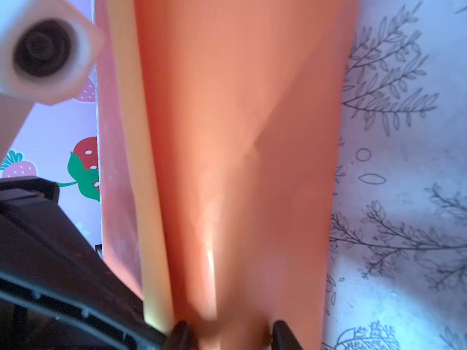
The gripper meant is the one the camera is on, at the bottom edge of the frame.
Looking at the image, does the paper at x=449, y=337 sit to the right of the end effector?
Yes.

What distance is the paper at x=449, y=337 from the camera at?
Approx. 9.3 cm.

